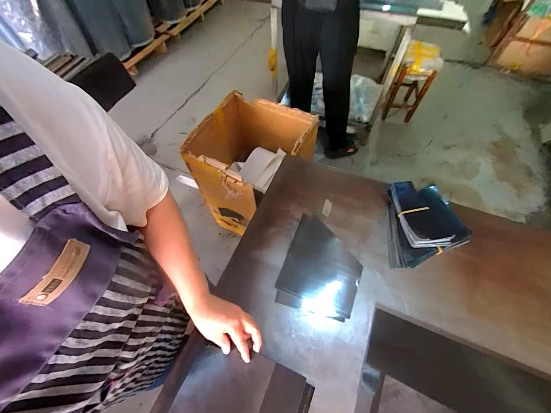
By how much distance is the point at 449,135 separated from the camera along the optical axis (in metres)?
1.829

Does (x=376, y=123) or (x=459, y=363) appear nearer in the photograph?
(x=459, y=363)

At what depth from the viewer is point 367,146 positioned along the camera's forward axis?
1.766 metres

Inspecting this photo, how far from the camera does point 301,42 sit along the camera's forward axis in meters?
1.370

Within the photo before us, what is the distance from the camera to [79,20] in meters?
1.686

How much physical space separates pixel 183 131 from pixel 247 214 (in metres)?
1.245

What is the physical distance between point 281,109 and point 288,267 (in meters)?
0.763

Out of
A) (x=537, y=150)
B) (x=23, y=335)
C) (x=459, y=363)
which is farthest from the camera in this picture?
(x=537, y=150)

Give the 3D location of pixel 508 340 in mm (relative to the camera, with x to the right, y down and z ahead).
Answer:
(450, 259, 453)

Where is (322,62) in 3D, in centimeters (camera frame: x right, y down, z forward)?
(29.4, -89.6, 146.0)

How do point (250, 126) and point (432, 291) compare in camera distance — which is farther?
point (250, 126)

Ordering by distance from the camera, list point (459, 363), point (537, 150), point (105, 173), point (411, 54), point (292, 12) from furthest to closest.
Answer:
point (537, 150), point (411, 54), point (292, 12), point (459, 363), point (105, 173)

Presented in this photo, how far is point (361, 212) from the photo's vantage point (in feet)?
1.981

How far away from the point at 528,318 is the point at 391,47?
2297mm

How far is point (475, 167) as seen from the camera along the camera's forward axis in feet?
5.436

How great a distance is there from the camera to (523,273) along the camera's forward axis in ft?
1.698

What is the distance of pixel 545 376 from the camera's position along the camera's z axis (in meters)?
0.424

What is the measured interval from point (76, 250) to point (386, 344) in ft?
1.669

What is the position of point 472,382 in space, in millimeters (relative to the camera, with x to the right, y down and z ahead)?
(354, 317, 422)

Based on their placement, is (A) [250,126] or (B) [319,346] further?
(A) [250,126]

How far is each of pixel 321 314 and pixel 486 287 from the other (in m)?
0.364

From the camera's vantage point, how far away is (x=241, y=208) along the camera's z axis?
1.083 m

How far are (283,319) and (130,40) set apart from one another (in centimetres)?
258.9
